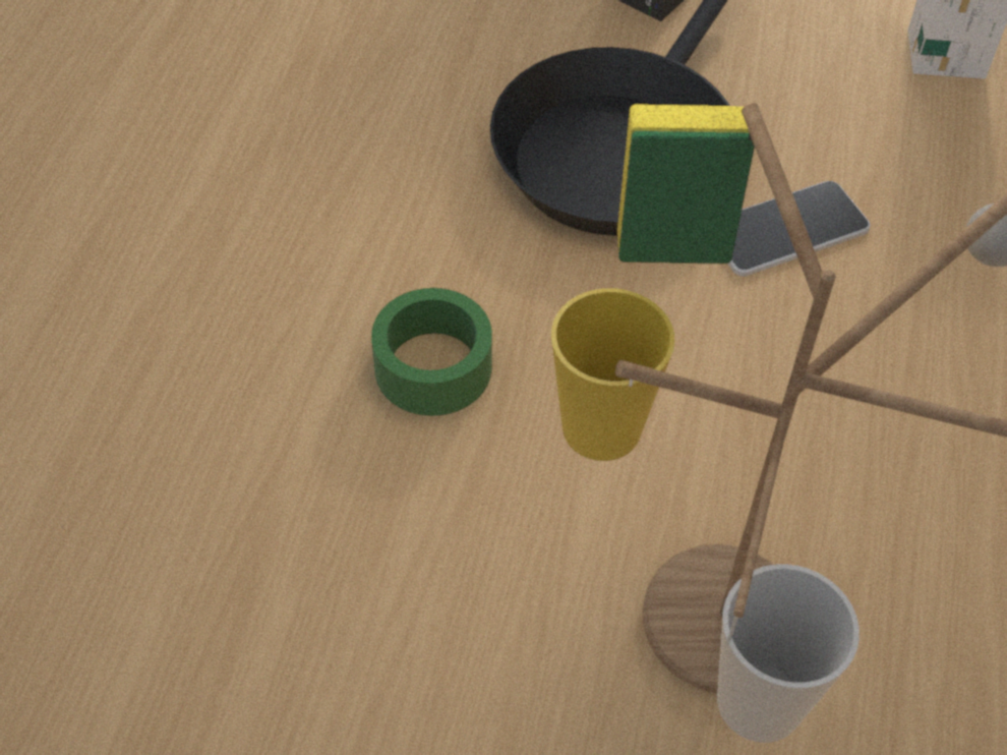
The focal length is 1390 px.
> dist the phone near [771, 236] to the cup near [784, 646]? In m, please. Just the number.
0.54
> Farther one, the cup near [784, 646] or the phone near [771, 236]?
phone
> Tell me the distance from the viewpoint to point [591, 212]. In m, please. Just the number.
1.32
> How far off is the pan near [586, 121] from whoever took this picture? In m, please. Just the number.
1.40
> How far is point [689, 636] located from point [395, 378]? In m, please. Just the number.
0.32
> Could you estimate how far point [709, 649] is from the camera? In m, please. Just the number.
1.04
